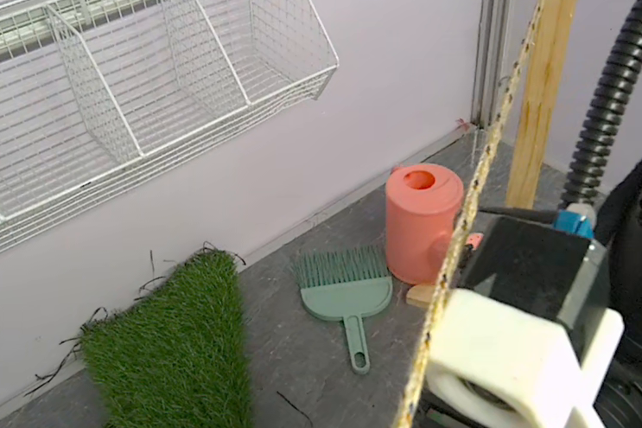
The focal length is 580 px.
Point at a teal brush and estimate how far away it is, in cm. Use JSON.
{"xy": [346, 285], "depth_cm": 76.4}
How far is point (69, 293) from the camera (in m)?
0.695
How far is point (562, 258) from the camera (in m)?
0.156
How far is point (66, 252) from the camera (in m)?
0.668
